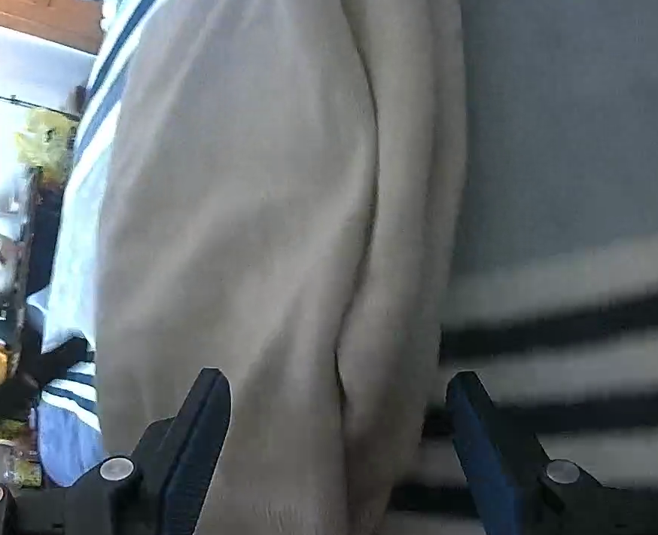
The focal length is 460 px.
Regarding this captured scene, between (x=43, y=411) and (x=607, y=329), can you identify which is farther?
(x=43, y=411)

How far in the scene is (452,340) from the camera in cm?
13.0

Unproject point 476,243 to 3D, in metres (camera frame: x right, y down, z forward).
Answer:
(0.042, -0.007, 0.127)

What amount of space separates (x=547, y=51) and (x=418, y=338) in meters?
0.092

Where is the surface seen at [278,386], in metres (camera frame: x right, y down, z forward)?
(-0.015, 0.036, 0.136)

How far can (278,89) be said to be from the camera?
15.1 cm

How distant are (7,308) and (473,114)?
1.557m

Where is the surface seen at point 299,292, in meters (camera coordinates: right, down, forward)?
(-0.009, 0.007, 0.135)

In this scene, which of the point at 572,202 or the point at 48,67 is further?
the point at 48,67

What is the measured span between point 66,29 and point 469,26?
262.3 centimetres

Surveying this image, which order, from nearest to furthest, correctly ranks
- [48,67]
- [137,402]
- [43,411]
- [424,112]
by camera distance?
[424,112] < [137,402] < [43,411] < [48,67]

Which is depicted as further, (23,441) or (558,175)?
(23,441)

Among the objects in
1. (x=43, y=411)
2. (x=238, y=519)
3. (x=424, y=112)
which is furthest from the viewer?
(x=43, y=411)

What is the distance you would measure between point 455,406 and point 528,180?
0.208 ft

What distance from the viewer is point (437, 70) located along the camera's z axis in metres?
0.123

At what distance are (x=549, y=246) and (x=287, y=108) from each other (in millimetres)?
93

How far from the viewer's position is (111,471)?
75 mm

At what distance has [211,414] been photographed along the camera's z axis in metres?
0.104

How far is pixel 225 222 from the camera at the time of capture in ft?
0.543

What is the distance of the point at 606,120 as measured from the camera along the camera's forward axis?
0.328 feet

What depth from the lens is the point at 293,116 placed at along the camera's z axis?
0.473 ft

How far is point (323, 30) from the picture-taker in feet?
0.426

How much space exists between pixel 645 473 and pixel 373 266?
0.088 meters
